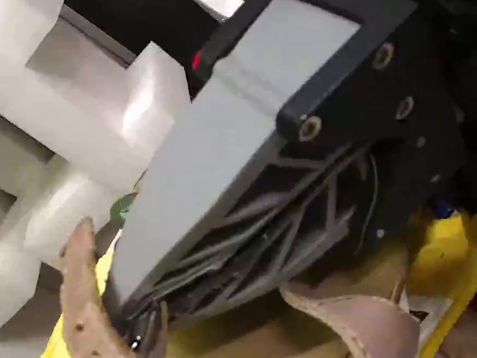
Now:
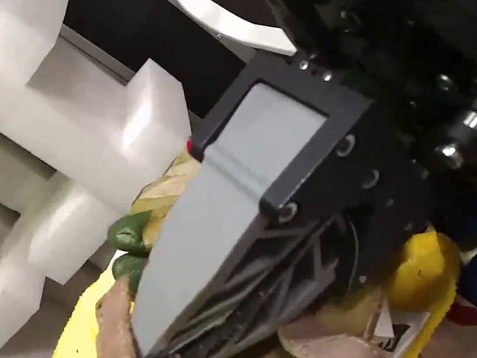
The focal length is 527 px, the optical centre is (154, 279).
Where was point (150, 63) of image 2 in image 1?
[152, 46]
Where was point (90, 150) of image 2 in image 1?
[90, 133]
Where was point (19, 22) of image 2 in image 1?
[19, 1]
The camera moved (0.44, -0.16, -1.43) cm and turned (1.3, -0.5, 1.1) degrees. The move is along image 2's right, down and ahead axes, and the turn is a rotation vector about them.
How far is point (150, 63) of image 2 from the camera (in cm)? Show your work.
Same point in image 1: (152, 46)
Lens distortion: small
Without the rotation = (152, 46) rotated by (-1.3, 0.5, -1.1) degrees = (152, 60)
Shift in y = 60 - 63 = -3 px, too small to triangulate
Estimated depth: about 100.0 cm
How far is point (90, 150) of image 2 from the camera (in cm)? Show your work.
Same point in image 1: (90, 133)
Lens distortion: small
Without the rotation = (90, 133) rotated by (-1.3, 0.5, -1.1) degrees = (92, 147)
Shift in y = 147 - 150 = -3 px, too small to triangulate
Estimated depth: about 82.2 cm
